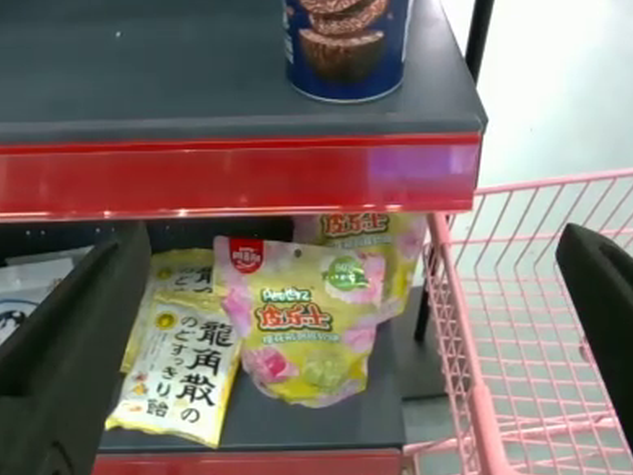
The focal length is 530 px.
How far does the blue can seen at (347, 31) sit from the point at (575, 67) (inches)? Use a full sentence. -> A string stretched from the point at (575, 67) to the blue can seen at (347, 31) would measure 90 in.
Based on this photo, what's the distance between the point at (176, 324) and the point at (362, 23) (inches)? Reply in plain English. -> Straight-line distance, the point at (176, 324) to the point at (362, 23): 20 in.
Pick the farther one: the point at (547, 64) or the blue can seen at (347, 31). Use a full sentence. -> Comparing the point at (547, 64) with the blue can seen at (347, 31), the object at greater depth is the point at (547, 64).
how far between the point at (445, 293) and the point at (270, 337)
Report lengths in inches. Use a full sentence. -> A straight line from the point at (445, 293) to the point at (270, 337) would be 7 in long.
In this picture, how far from the camera is the point at (176, 324) (inches)? Use a full sentence. -> The point at (176, 324) has a depth from the camera of 26 in.
What depth does the camera see the point at (575, 67) at (inches)? Use a full sentence. -> The point at (575, 67) has a depth from the camera of 86 in.
Please compute the straight-line distance between the point at (609, 264) and the point at (547, 64). Report lengths in inches. Use a full sentence. -> The point at (547, 64) lies at a distance from the point at (609, 264) of about 94 in.
Pick the nearer of the point at (445, 293) and the point at (609, 264). Use a full sentence. -> Of the point at (609, 264) and the point at (445, 293), the one nearer the lens is the point at (609, 264).
